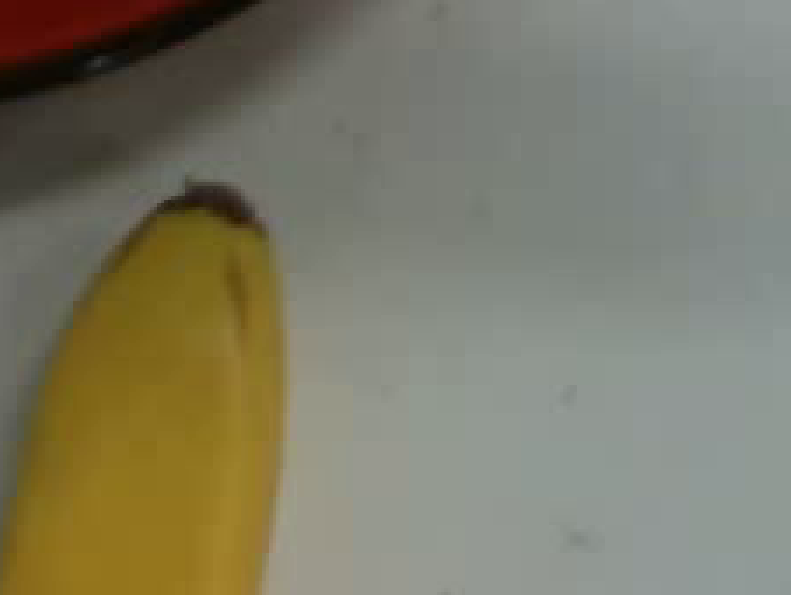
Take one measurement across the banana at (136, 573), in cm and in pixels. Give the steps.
Actual size ≈ 3.5 cm
Endpoints: (2, 557), (256, 589)
Size in pixels = sqrt((256 - 2)^2 + (589 - 557)^2) = 256 px
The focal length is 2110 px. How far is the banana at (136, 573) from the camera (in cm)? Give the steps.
Depth = focal length * actual size / size in pixels = 2110 * 3.5 / 256 = 28.8 cm
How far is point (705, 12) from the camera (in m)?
0.32
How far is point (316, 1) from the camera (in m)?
0.32
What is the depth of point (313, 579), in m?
0.32
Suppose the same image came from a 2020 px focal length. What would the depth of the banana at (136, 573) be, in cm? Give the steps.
Depth = focal length * actual size / size in pixels = 2020 * 3.5 / 256 = 27.6 cm
